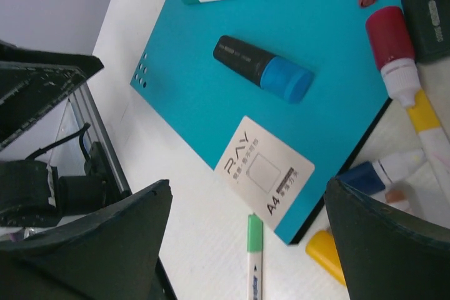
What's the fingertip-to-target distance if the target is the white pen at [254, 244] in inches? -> approx. 3.9 inches
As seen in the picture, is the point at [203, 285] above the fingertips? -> no
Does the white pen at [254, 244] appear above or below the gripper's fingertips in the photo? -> below
